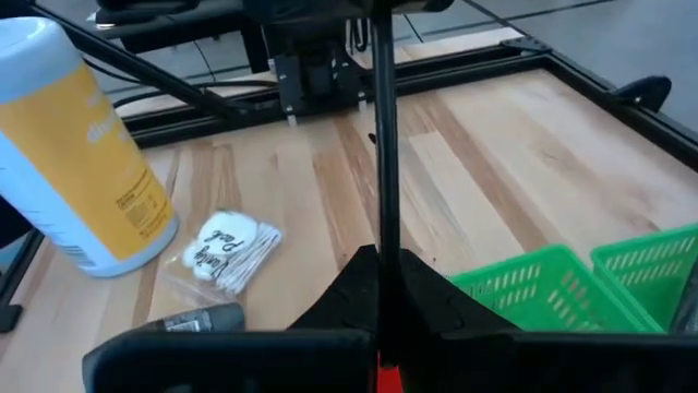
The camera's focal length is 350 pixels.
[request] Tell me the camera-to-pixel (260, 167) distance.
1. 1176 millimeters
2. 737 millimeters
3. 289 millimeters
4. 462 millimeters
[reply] 4. 462 millimeters
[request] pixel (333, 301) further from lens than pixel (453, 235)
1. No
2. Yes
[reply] 1. No
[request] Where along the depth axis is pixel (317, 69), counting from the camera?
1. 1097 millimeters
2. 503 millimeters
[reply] 2. 503 millimeters
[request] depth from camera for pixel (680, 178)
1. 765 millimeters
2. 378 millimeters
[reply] 2. 378 millimeters
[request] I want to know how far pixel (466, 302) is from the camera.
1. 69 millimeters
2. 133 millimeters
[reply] 1. 69 millimeters
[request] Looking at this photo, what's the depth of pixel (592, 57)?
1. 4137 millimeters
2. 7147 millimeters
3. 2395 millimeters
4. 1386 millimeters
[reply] 3. 2395 millimeters
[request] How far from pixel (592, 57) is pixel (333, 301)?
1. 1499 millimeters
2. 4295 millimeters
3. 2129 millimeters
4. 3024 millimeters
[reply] 4. 3024 millimeters
